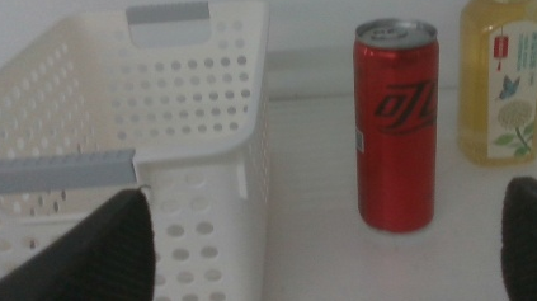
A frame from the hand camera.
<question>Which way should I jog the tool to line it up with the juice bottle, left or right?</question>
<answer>Right.</answer>
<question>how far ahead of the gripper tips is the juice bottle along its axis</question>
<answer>33 centimetres.</answer>
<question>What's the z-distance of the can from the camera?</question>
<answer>38 centimetres.</answer>
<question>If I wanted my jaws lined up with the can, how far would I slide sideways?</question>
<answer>5 centimetres to the right.</answer>
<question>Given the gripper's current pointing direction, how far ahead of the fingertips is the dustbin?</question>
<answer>39 centimetres.</answer>
